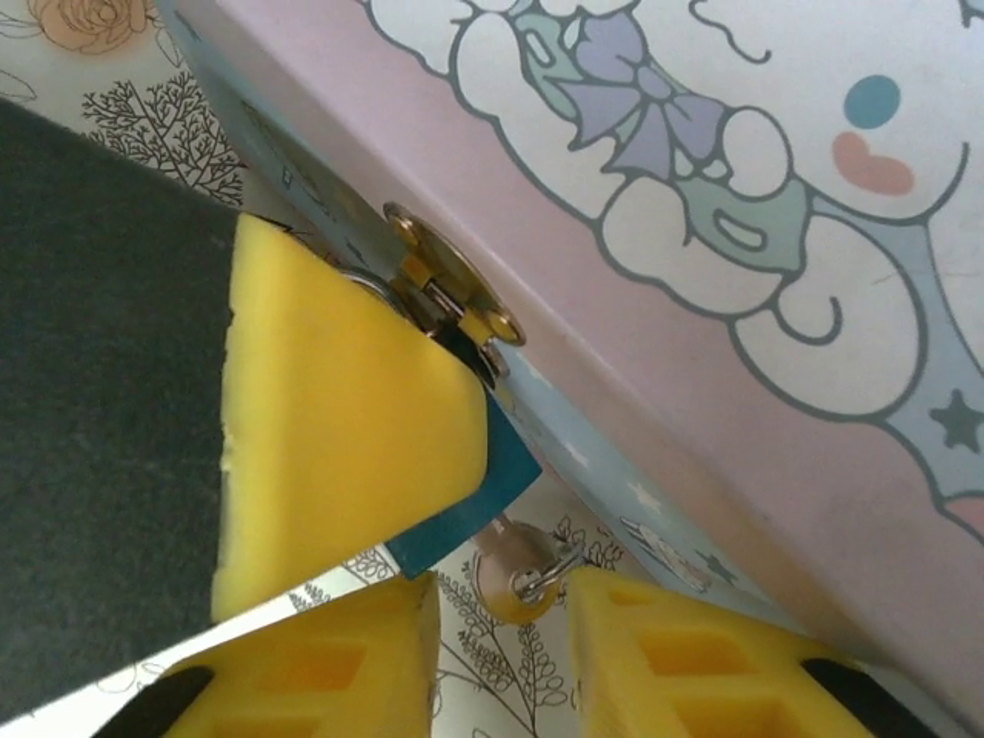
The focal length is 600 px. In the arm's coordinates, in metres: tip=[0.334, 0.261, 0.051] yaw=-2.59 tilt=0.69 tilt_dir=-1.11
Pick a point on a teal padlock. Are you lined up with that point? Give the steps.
Teal padlock: pixel (462, 515)
Where the gripper would land if it went straight down: (491, 578)
Gap right in the image ≈ -0.007 m
Gap up in the image ≈ 0.012 m
Image right, in the arm's axes = (cos(yaw), sin(yaw)) = (cos(-2.59), sin(-2.59)) = (-0.852, -0.524)
Image up, in the arm's axes = (-sin(yaw), cos(yaw)) = (0.524, -0.852)
Move = gap right × image right + gap up × image up = -0.007 × (-0.852, -0.524) + 0.012 × (0.524, -0.852) = (0.012, -0.007) m
Goal = tip + move = (0.334, 0.261) + (0.012, -0.007) = (0.346, 0.254) m
Length of the move = √(0.012² + (-0.007)²) = 0.014 m
Lined up (within 0.02 m)? 0.014 < 0.02, so yes
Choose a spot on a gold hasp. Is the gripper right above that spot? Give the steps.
Gold hasp: pixel (446, 285)
Where the gripper would land if it went straight down: (491, 578)
Gap right in the image ≈ -0.008 m
Gap up in the image ≈ 0.040 m
Image right, in the arm's axes = (cos(yaw), sin(yaw)) = (cos(-2.59), sin(-2.59)) = (-0.852, -0.524)
Image up, in the arm's axes = (-sin(yaw), cos(yaw)) = (0.524, -0.852)
Move = gap right × image right + gap up × image up = -0.008 × (-0.852, -0.524) + 0.040 × (0.524, -0.852) = (0.028, -0.030) m
Goal = tip + move = (0.334, 0.261) + (0.028, -0.030) = (0.362, 0.231) m
Length of the move = √(0.028² + (-0.030)²) = 0.041 m
Lined up (within 0.02 m)? 0.041 ≥ 0.02, so no
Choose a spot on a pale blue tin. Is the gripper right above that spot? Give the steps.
Pale blue tin: pixel (692, 231)
Where the gripper would land if it went straight down: (491, 578)
Gap right in the image ≈ 0.017 m
Gap up in the image ≈ 0.041 m
Image right, in the arm's axes = (cos(yaw), sin(yaw)) = (cos(-2.59), sin(-2.59)) = (-0.852, -0.524)
Image up, in the arm's axes = (-sin(yaw), cos(yaw)) = (0.524, -0.852)
Move = gap right × image right + gap up × image up = 0.017 × (-0.852, -0.524) + 0.041 × (0.524, -0.852) = (0.007, -0.044) m
Goal = tip + move = (0.334, 0.261) + (0.007, -0.044) = (0.341, 0.217) m
Length of the move = √(0.007² + (-0.044)²) = 0.045 m
Lined up (within 0.02 m)? 0.045 ≥ 0.02, so no
